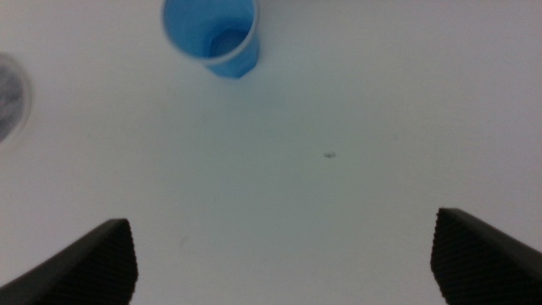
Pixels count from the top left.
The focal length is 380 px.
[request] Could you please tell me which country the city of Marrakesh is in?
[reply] Morocco
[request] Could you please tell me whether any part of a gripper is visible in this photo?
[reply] Yes, two dark gripper fingers are visible at the lower corners.
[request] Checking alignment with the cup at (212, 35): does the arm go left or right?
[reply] left
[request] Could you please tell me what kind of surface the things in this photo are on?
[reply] They are on a plain, pale surface that looks like a whitish-grey tabletop.
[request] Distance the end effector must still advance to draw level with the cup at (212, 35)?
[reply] 0.248 m
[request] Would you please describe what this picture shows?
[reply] A slightly blurry view from above shows a blue cup near the top of a pale surface, part of a round greyish object at the left edge, and two dark gripper fingers at the lower corners.
